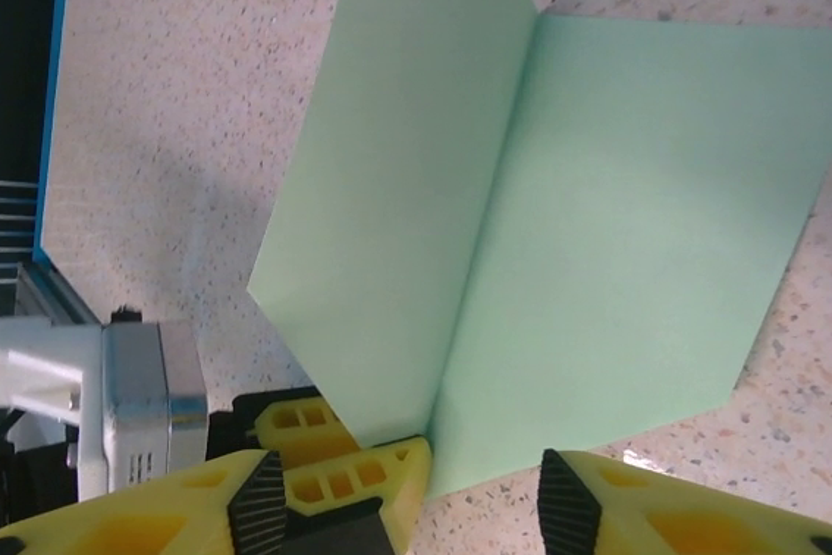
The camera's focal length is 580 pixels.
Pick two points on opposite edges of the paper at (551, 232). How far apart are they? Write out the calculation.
Physical size ≈ 13.0 cm
Edge pixels: (296, 153), (770, 301)
Size in pixels = √((770 − 296)² + (301 − 153)²) = 497 px
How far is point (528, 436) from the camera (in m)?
0.199
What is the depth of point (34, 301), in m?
0.589
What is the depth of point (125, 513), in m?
0.069
